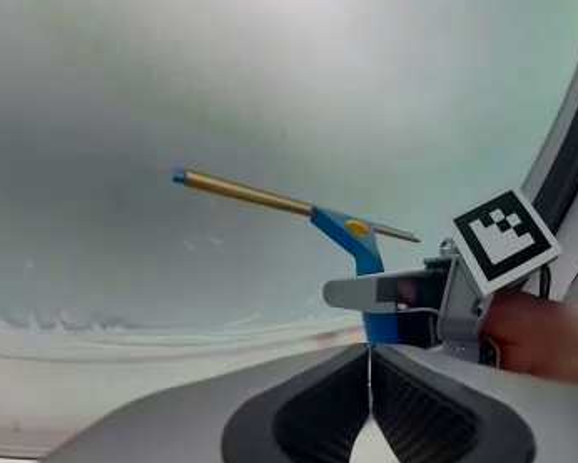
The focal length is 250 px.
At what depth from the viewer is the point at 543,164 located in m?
0.501

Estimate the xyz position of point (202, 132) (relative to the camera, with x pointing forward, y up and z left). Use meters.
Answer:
(0.193, 0.074, 0.069)

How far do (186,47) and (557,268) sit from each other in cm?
185.8

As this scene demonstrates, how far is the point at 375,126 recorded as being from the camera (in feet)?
0.815

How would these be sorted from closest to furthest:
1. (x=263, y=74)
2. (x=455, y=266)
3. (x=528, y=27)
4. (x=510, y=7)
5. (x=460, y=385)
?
(x=460, y=385) → (x=455, y=266) → (x=263, y=74) → (x=510, y=7) → (x=528, y=27)

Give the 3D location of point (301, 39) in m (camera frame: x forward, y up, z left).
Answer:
(0.177, 0.154, -0.001)

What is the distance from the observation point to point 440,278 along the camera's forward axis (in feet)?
0.526

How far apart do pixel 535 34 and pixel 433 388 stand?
0.624 metres

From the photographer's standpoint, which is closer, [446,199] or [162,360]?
[162,360]

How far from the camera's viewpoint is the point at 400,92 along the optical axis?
23.5 cm

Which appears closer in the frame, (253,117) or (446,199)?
(253,117)

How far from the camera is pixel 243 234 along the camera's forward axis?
10.09 inches

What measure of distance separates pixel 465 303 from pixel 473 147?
348 millimetres

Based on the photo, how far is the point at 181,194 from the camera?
21.2 centimetres

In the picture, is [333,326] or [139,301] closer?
[139,301]

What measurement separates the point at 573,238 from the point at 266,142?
5.894ft

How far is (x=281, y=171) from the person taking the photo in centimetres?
23.6

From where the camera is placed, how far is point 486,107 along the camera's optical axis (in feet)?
0.995

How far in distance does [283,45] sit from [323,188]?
14.2cm

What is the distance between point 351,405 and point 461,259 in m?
0.117

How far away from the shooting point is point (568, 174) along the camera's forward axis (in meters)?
0.472

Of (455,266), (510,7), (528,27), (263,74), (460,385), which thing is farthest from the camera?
(528,27)

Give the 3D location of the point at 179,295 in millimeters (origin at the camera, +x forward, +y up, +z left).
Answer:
(261, -64, 113)
